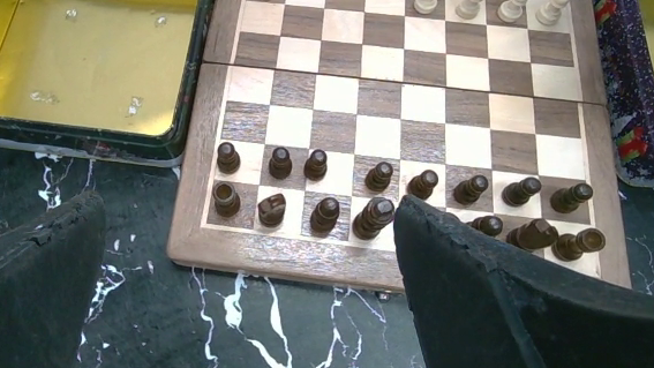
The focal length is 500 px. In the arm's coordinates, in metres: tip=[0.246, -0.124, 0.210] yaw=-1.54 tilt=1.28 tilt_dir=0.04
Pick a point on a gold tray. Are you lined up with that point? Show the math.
Gold tray: pixel (73, 51)
Where the gripper would land if it went straight down: (256, 288)
Error right in the image ≈ -0.147 m
Error up in the image ≈ 0.184 m
Image right, in the arm's axes = (cos(yaw), sin(yaw)) = (cos(-1.54), sin(-1.54)) = (0.031, -1.000)
Image up, in the arm's axes = (-sin(yaw), cos(yaw)) = (1.000, 0.031)
Move = error right · image right + error up · image up = -0.147 · (0.031, -1.000) + 0.184 · (1.000, 0.031) = (0.179, 0.153) m
Target = tip + move = (0.246, -0.124) + (0.179, 0.153) = (0.425, 0.029) m
Length of the move = √(0.179² + 0.153²) = 0.235 m
Lined up (within 0.02 m)? 0.235 ≥ 0.02, so no
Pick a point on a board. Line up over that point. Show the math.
Board: pixel (371, 82)
Where the gripper would land if it went straight down: (256, 288)
Error right in the image ≈ 0.083 m
Error up in the image ≈ 0.140 m
Image right, in the arm's axes = (cos(yaw), sin(yaw)) = (cos(-1.54), sin(-1.54)) = (0.031, -1.000)
Image up, in the arm's axes = (-sin(yaw), cos(yaw)) = (1.000, 0.031)
Move = error right · image right + error up · image up = 0.083 · (0.031, -1.000) + 0.140 · (1.000, 0.031) = (0.143, -0.079) m
Target = tip + move = (0.246, -0.124) + (0.143, -0.079) = (0.389, -0.203) m
Length of the move = √(0.143² + (-0.079)²) = 0.163 m
Lined up before moving (within 0.02 m)? 0.163 ≥ 0.02, so no
